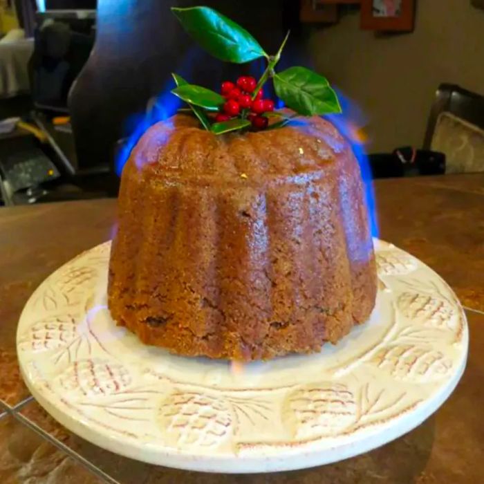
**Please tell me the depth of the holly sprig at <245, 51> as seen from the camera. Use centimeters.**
About 64.0 cm.

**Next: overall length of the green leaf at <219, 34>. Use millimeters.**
About 69 mm.

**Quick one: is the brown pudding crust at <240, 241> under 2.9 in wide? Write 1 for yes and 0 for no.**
0

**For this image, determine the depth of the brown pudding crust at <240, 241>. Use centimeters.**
About 62.7 cm.

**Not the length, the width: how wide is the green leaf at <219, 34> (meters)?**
About 0.025 m.

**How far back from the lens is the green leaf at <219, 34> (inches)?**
About 25.1 in.

